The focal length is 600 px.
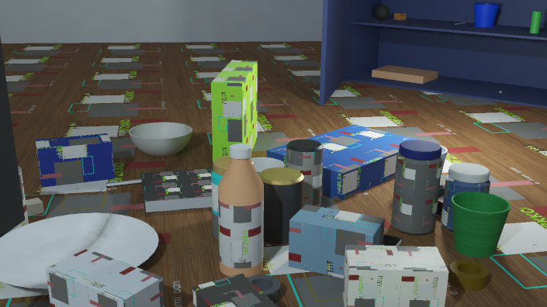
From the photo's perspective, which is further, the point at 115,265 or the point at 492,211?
the point at 492,211

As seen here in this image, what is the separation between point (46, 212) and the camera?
1.08 m

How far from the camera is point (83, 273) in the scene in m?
0.72

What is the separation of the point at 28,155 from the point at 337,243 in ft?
2.76

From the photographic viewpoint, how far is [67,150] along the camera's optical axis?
3.902 feet

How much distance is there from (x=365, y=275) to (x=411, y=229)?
0.28 m

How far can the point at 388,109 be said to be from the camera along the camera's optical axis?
184.3 cm

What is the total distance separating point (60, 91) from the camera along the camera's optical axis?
79.17 inches

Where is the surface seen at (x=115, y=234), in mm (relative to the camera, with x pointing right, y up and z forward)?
(-255, -131, 979)

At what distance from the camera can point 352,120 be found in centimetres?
171.3

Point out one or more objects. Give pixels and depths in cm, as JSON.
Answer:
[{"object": "bottle", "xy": [240, 215], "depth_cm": 83.4}, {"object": "can", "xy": [309, 166], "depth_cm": 105.4}, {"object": "plate", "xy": [64, 240], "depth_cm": 96.4}, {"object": "box", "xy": [107, 300], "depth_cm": 68.5}]

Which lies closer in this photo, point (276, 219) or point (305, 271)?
point (305, 271)

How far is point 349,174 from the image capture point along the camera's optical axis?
1.14 metres

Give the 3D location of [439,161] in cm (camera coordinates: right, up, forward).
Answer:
(26.8, -1.3, 97.0)

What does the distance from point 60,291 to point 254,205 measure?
0.27 meters

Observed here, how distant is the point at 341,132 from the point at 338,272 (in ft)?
1.89

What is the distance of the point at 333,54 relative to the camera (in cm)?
196.9
